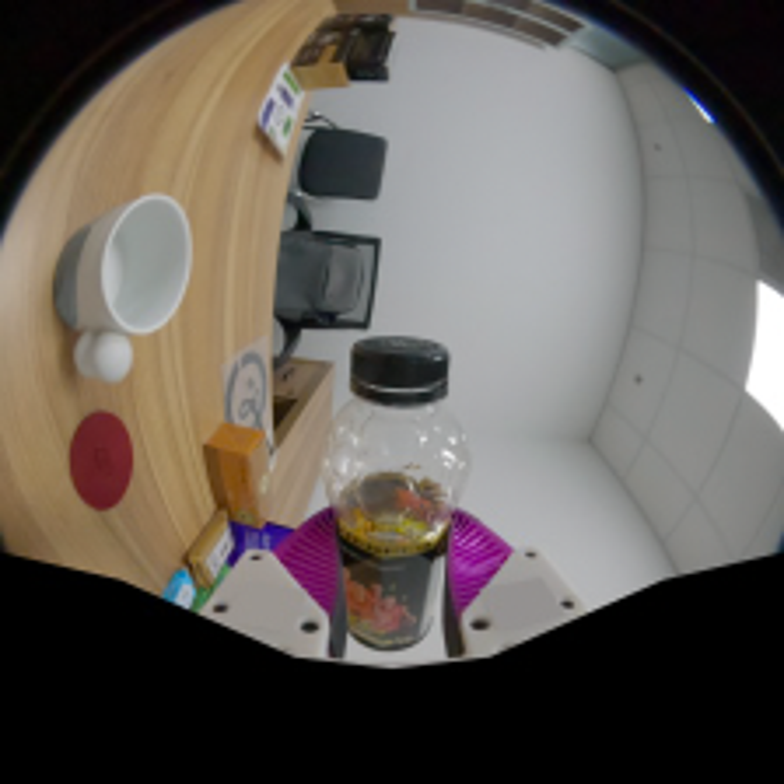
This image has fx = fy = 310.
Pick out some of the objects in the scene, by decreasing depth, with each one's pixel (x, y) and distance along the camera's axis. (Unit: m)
1. black office chair: [323, 281]; 1.083 m
2. black office chair: [334, 162]; 1.077 m
3. white printed paper: [246, 383]; 0.495 m
4. purple package: [246, 537]; 0.442 m
5. orange box: [236, 456]; 0.362 m
6. brown small box: [208, 554]; 0.311 m
7. blue package: [180, 589]; 0.240 m

